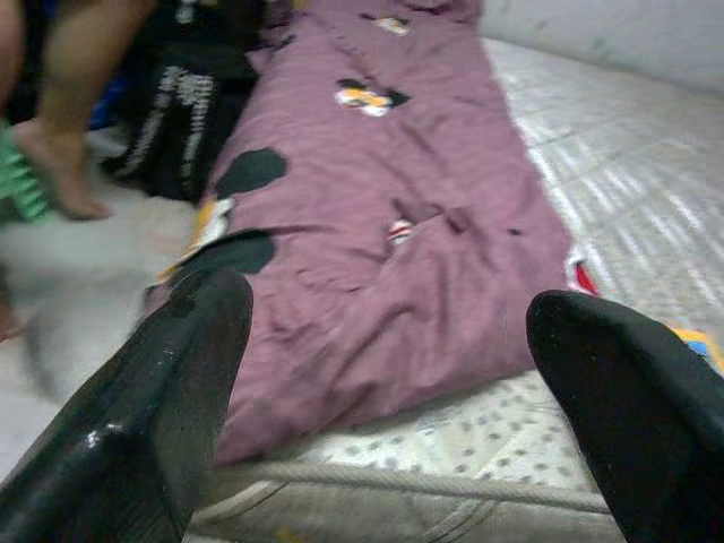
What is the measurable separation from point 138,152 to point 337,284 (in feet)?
2.754

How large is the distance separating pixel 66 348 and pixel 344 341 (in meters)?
0.715

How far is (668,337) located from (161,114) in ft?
3.636

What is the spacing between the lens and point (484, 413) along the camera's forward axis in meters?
0.356

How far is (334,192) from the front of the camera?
19.60 inches

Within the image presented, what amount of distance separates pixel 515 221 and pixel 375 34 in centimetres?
66.5

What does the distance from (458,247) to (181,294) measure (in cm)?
30.5

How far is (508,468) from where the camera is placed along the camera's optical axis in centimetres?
32.7

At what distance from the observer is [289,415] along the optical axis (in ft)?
0.867

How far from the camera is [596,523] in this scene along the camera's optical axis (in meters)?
0.319

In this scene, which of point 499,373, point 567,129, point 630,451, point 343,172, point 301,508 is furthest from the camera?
point 567,129

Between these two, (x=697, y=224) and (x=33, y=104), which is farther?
(x=33, y=104)

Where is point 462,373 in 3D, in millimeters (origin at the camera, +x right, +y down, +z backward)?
(70, 72, -323)

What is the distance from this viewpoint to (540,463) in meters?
0.335

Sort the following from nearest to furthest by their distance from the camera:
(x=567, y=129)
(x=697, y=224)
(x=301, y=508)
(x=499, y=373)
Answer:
1. (x=301, y=508)
2. (x=499, y=373)
3. (x=697, y=224)
4. (x=567, y=129)

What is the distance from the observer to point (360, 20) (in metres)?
1.048

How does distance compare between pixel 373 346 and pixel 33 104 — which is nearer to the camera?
pixel 373 346

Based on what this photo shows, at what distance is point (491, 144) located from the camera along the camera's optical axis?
0.701 meters

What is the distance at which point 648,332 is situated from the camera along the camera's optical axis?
0.072 metres

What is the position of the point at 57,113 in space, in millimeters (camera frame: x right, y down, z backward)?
(-561, -290, -838)

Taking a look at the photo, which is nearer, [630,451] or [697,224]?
[630,451]

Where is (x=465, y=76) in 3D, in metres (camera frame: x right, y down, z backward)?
(0.203, -0.387, -0.904)

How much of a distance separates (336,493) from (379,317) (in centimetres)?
11.7
